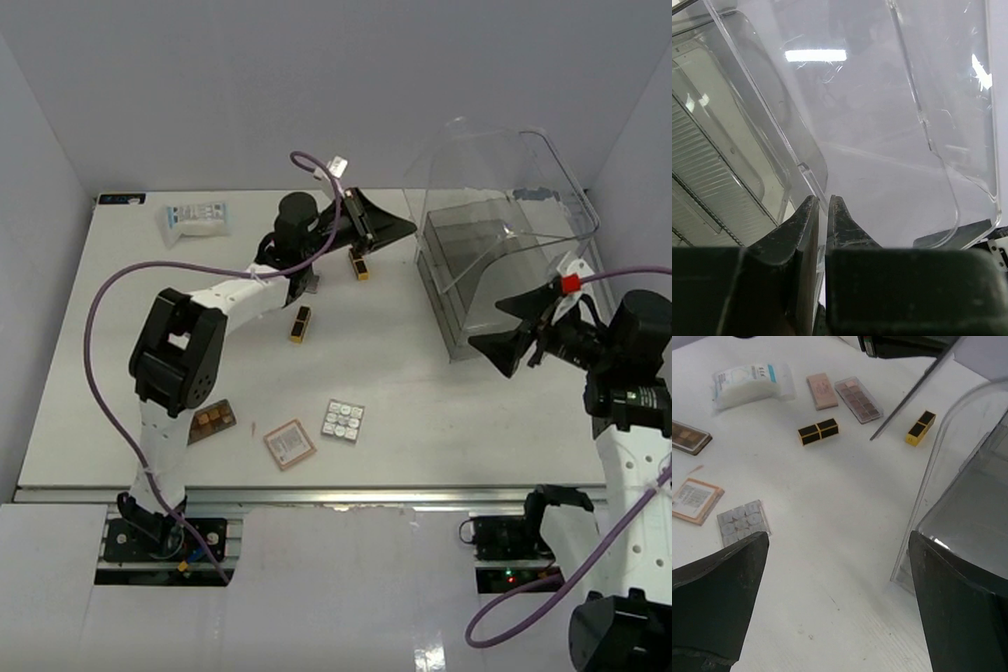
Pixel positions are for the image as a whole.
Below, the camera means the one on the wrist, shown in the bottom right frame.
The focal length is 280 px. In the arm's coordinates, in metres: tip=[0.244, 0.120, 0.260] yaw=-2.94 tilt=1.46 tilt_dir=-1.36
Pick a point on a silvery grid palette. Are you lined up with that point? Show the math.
Silvery grid palette: pixel (743, 523)
Going straight down, the gripper lands at: (847, 622)
Error right in the picture ≈ -0.164 m
Error up in the picture ≈ 0.141 m
Picture right, in the arm's axes = (cos(yaw), sin(yaw)) = (cos(-2.94), sin(-2.94)) = (-0.980, -0.200)
Picture up, in the arm's axes = (-sin(yaw), cos(yaw)) = (0.200, -0.980)
Move = error right · picture right + error up · picture up = -0.164 · (-0.980, -0.200) + 0.141 · (0.200, -0.980) = (0.189, -0.105) m
Goal = tip + move = (0.244, 0.120) + (0.189, -0.105) = (0.433, 0.015) m
Length of the move = √(0.189² + (-0.105)²) = 0.216 m
Lined up (within 0.02 m)? 0.216 ≥ 0.02, so no
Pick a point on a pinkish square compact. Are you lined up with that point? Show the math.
Pinkish square compact: pixel (693, 501)
Going straight down, the gripper lands at: (847, 622)
Error right in the picture ≈ -0.256 m
Error up in the picture ≈ 0.181 m
Picture right, in the arm's axes = (cos(yaw), sin(yaw)) = (cos(-2.94), sin(-2.94)) = (-0.980, -0.200)
Picture up, in the arm's axes = (-sin(yaw), cos(yaw)) = (0.200, -0.980)
Move = error right · picture right + error up · picture up = -0.256 · (-0.980, -0.200) + 0.181 · (0.200, -0.980) = (0.287, -0.126) m
Goal = tip + move = (0.244, 0.120) + (0.287, -0.126) = (0.531, -0.006) m
Length of the move = √(0.287² + (-0.126)²) = 0.313 m
Lined up (within 0.02 m)? 0.313 ≥ 0.02, so no
